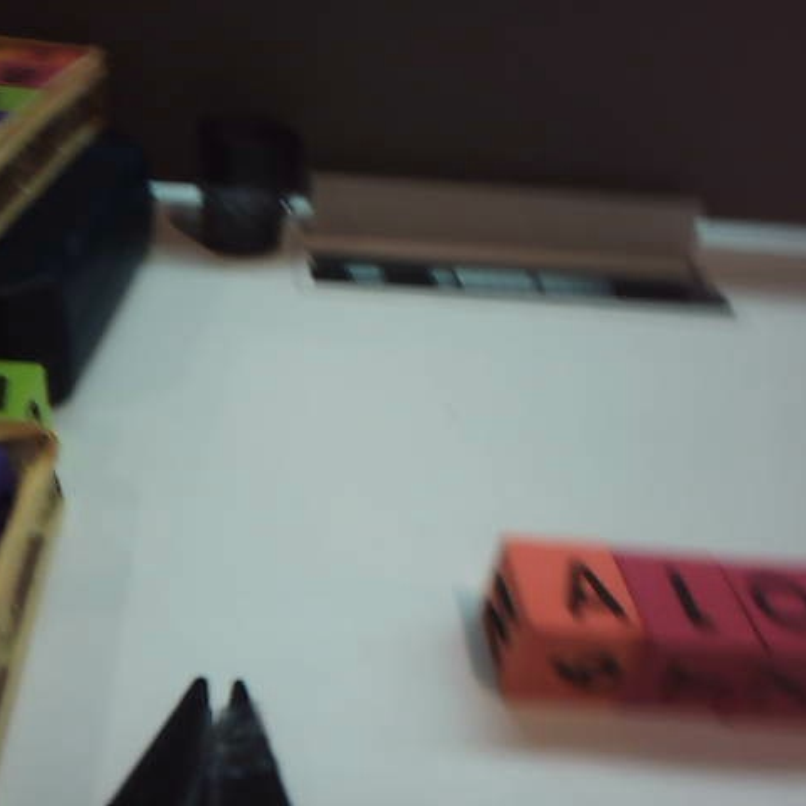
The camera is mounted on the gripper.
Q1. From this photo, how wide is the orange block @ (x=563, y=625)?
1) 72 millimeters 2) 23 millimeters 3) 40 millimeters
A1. 1)

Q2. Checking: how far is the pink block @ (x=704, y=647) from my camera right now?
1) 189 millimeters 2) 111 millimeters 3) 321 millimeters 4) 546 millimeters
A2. 3)

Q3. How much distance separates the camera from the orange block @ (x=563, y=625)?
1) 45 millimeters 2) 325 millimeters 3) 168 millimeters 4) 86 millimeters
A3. 2)

